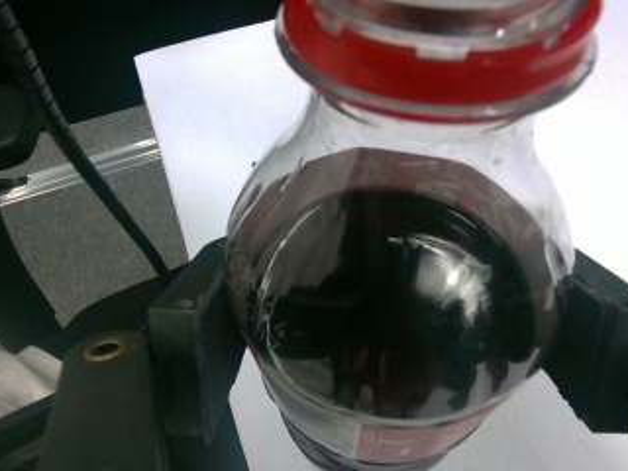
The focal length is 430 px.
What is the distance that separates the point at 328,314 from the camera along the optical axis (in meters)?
0.068

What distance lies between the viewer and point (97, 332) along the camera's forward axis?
33.2 cm

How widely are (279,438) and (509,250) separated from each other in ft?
0.531

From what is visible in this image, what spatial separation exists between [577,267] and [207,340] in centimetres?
7.2

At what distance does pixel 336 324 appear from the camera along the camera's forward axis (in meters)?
0.068

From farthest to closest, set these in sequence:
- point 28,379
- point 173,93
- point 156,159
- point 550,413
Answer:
point 156,159 → point 173,93 → point 28,379 → point 550,413

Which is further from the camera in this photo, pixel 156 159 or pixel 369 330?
pixel 156 159

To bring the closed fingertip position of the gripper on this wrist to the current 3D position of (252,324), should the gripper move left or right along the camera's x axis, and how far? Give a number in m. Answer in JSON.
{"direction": "left", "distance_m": 0.028}

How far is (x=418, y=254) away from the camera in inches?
2.54

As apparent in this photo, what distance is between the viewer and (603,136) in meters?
0.284

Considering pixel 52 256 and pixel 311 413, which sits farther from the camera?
pixel 52 256

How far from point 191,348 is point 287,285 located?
0.062ft

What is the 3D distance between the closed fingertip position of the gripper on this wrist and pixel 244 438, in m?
0.128

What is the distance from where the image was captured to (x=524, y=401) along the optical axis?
18.8cm

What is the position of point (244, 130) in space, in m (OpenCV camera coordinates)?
(-0.052, -0.079, 0.327)

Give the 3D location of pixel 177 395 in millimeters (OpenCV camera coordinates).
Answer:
(-23, 27, 74)

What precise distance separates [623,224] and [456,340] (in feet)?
0.778

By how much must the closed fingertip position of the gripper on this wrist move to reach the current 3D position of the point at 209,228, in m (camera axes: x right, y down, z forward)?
(-0.082, -0.011, 0.162)

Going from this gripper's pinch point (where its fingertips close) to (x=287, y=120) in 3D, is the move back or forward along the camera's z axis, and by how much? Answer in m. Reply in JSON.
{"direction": "forward", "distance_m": 0.216}

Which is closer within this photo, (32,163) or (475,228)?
(475,228)

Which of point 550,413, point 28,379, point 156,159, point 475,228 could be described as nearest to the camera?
point 475,228

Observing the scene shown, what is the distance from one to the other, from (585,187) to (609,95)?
4.20 inches

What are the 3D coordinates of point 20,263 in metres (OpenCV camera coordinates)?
(-0.250, 0.024, 0.382)

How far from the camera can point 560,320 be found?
76 millimetres

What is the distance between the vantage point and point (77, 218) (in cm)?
108.7

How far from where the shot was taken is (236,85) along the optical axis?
363 mm

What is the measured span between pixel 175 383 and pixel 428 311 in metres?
0.044
